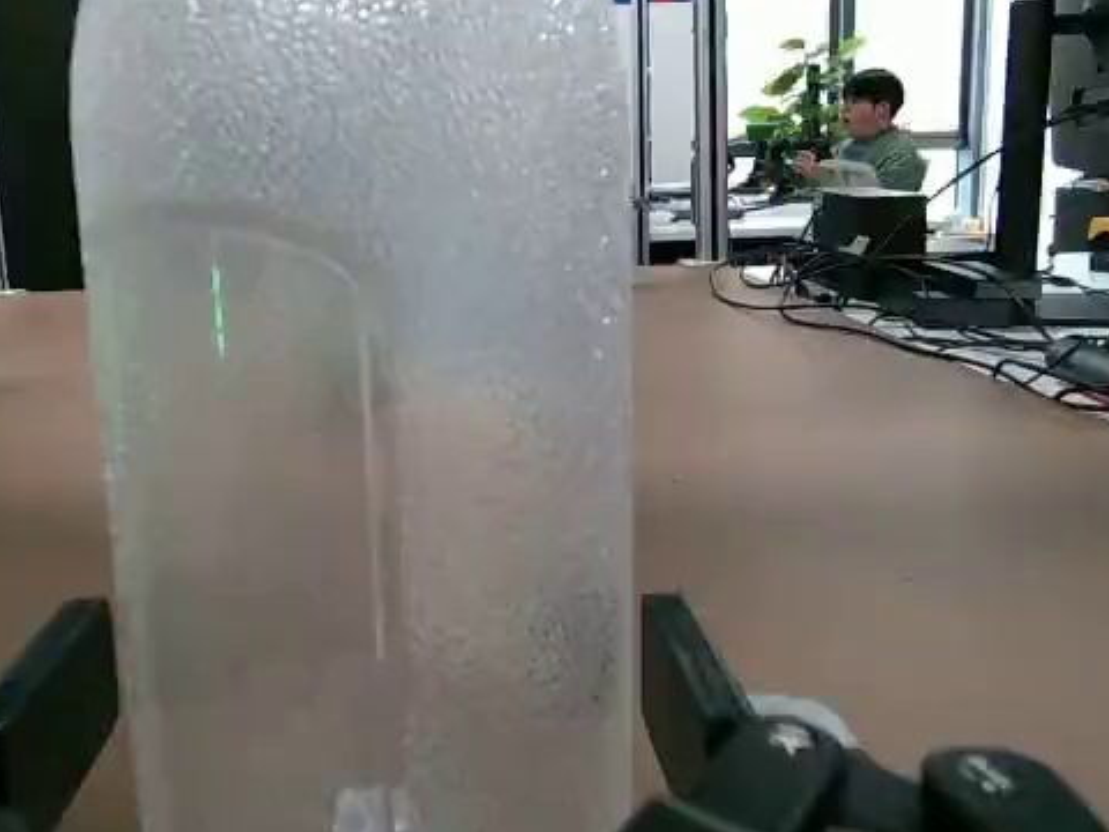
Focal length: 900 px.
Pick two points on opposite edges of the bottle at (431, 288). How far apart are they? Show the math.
Physical span ≈ 7.8 cm
Edges: (88, 288), (629, 288)
Span in the image = 629 - 88 = 541 px
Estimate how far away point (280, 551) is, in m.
0.12
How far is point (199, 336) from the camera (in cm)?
11.6
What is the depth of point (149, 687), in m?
0.13
